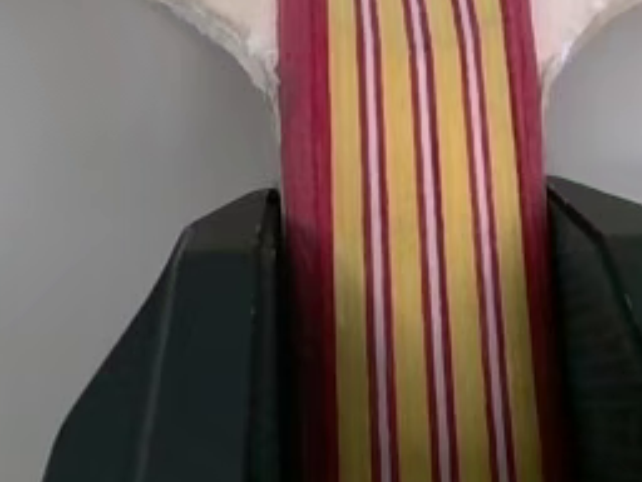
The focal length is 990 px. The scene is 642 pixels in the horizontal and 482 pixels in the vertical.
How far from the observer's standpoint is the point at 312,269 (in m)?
0.083

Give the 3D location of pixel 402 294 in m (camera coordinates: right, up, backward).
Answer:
(0.007, -0.004, -0.082)

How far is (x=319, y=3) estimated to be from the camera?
9.2 cm

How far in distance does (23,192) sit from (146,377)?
0.178 ft

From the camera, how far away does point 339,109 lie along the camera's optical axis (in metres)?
0.087

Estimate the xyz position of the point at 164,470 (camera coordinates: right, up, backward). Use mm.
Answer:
(-10, -14, -62)

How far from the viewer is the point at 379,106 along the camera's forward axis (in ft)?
0.287

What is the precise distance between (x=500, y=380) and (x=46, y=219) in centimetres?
5.8

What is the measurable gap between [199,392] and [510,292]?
0.096 ft

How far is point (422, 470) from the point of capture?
0.255 ft

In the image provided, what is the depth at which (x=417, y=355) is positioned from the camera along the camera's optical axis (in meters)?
0.080

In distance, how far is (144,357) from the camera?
0.068m

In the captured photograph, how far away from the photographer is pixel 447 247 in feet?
0.272

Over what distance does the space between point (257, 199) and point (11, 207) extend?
0.128 ft

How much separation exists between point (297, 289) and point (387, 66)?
0.022 meters

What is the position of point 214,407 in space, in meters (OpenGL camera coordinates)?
(-0.007, -0.010, -0.064)

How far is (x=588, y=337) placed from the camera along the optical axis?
0.248 ft
